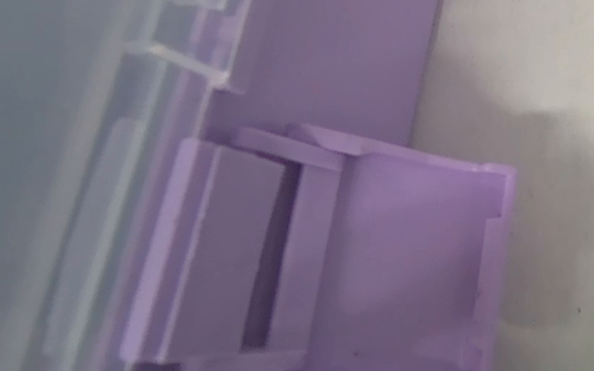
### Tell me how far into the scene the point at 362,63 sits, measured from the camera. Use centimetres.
12.2

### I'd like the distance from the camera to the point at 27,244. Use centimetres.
8.3

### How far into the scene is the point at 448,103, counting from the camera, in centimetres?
14.1

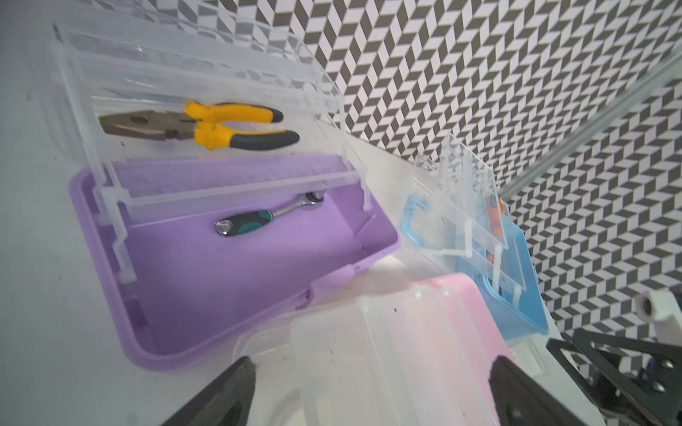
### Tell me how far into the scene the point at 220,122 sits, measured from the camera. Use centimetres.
26.2

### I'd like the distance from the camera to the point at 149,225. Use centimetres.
24.5

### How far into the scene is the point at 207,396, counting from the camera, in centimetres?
7.4

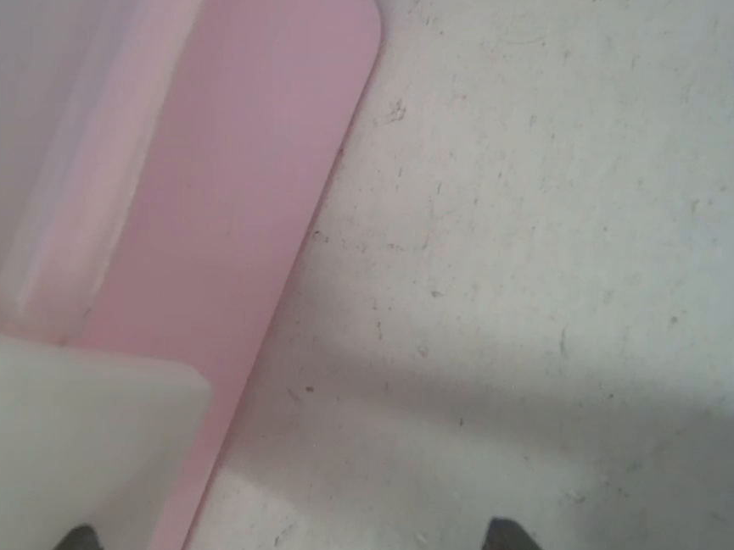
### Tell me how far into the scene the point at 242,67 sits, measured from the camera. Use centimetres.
11.3

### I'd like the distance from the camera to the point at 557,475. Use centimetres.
12.5

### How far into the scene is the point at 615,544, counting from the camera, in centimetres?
12.0

